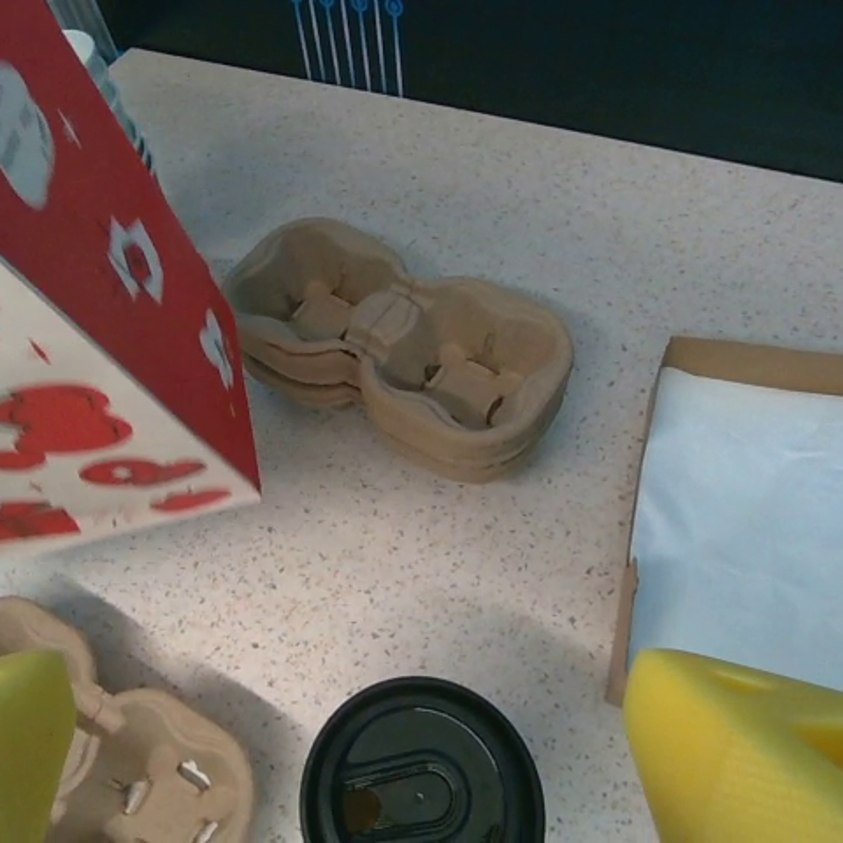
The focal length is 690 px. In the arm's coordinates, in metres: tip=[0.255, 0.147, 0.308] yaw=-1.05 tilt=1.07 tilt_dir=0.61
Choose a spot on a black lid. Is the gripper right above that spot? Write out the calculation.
Black lid: at (417, 763)
Going straight down, the gripper lands at: (424, 816)
Gap right in the picture ≈ -0.002 m
Gap up in the picture ≈ 0.017 m
Picture right, in the arm's axes = (cos(yaw), sin(yaw)) = (cos(-1.05), sin(-1.05)) = (0.498, -0.867)
Picture up, in the arm's axes = (-sin(yaw), cos(yaw)) = (0.867, 0.498)
Move = gap right * picture right + gap up * picture up = -0.002 * (0.498, -0.867) + 0.017 * (0.867, 0.498) = (0.014, 0.010) m
Goal = tip + move = (0.255, 0.147) + (0.014, 0.010) = (0.269, 0.157) m
Length of the move = sqrt(0.014^2 + 0.010^2) = 0.017 m
Lined up (within 0.02 m)? 0.017 < 0.02, so yes
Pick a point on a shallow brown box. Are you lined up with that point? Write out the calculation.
Shallow brown box: at (773, 367)
Going straight down, the gripper lands at: (424, 816)
Gap right in the picture ≈ 0.216 m
Gap up in the picture ≈ 0.232 m
Picture right, in the arm's axes = (cos(yaw), sin(yaw)) = (cos(-1.05), sin(-1.05)) = (0.498, -0.867)
Picture up, in the arm's axes = (-sin(yaw), cos(yaw)) = (0.867, 0.498)
Move = gap right * picture right + gap up * picture up = 0.216 * (0.498, -0.867) + 0.232 * (0.867, 0.498) = (0.309, -0.072) m
Goal = tip + move = (0.255, 0.147) + (0.309, -0.072) = (0.564, 0.075) m
Length of the move = sqrt(0.309^2 + (-0.072)^2) = 0.317 m
Lined up (within 0.02 m)? 0.317 >= 0.02, so no
